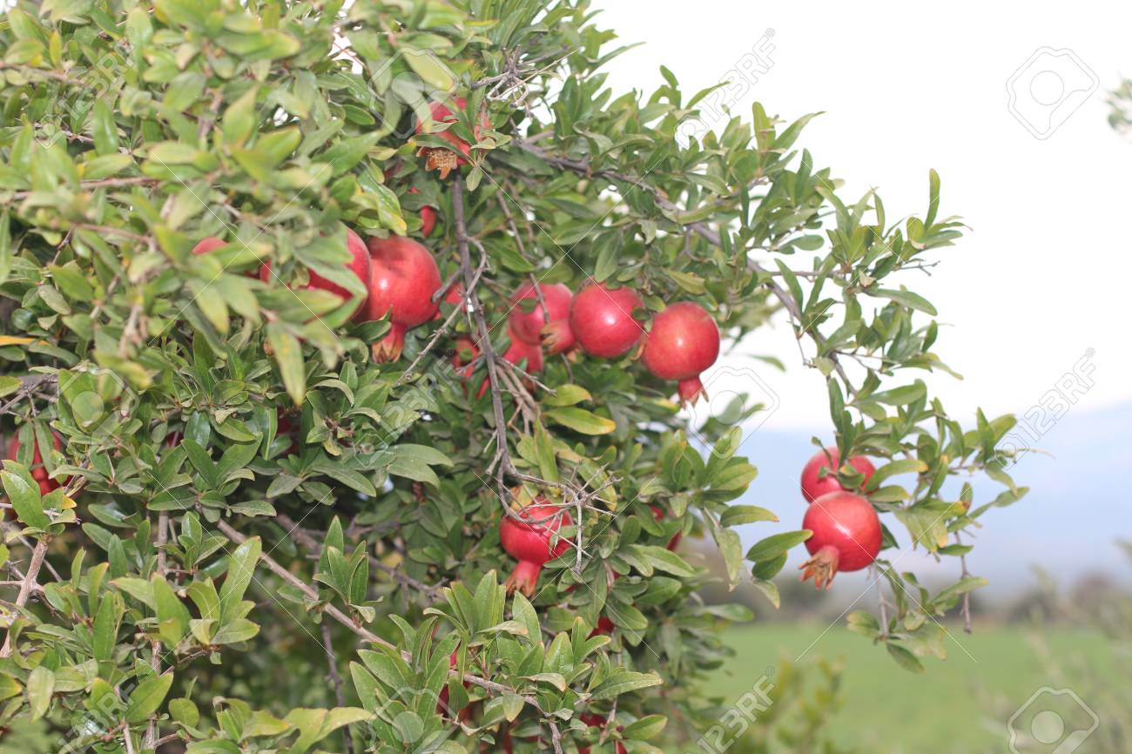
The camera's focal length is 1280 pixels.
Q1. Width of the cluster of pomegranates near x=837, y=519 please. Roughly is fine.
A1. 7 cm.

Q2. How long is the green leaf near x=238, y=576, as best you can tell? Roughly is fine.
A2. 6 cm.

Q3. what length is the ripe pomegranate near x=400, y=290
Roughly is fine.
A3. 10 cm.

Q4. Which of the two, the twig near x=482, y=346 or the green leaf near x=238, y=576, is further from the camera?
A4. The twig.

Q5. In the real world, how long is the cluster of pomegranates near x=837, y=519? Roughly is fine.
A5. 12 cm.

